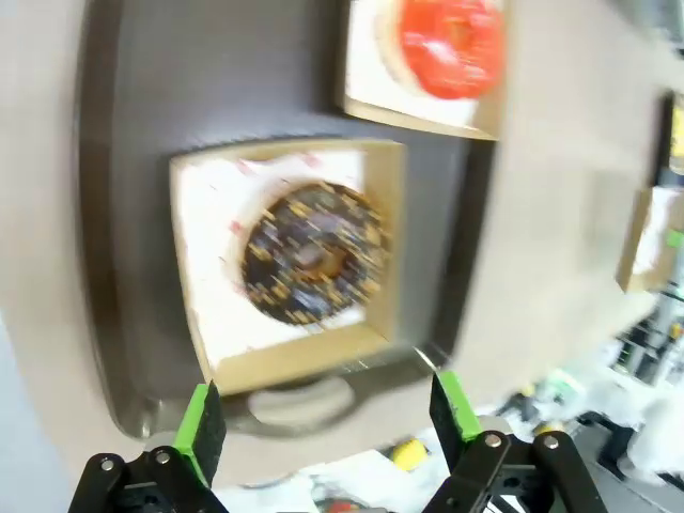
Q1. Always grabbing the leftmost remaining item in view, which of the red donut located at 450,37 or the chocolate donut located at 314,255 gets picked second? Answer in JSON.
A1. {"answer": "the red donut"}

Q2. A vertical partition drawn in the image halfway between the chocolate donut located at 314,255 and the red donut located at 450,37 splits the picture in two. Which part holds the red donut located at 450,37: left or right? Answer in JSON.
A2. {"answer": "right"}

